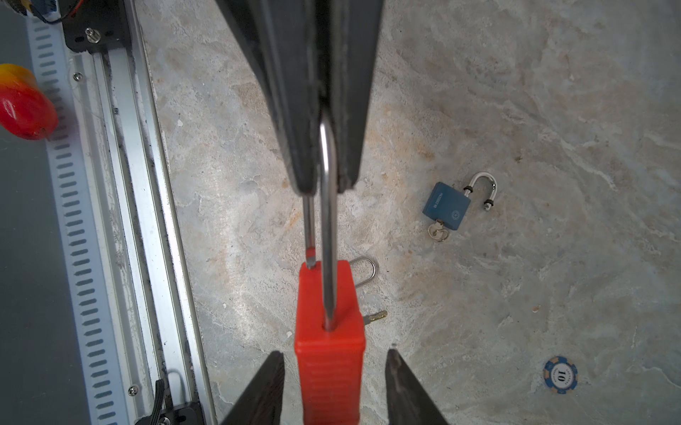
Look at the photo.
Q1. Would the left arm have the shorter reach to the blue padlock, if arms stood at the photo's left and right edges?
A1. no

Q2. Would the small key near (370, 317) have to move rightward in the image to sit directly above or below the poker chip near (559, 369)?
A2. yes

Q3. Suppose the wrist-camera picture is spun 180 degrees. Of the poker chip near (559, 369) or the blue padlock, which ends up closer to the image's bottom?
A3. the blue padlock

Q4. Which side of the poker chip near (559, 369), right or left from the camera's view, is farther from the blue padlock for a hand to reach in?
A4. right

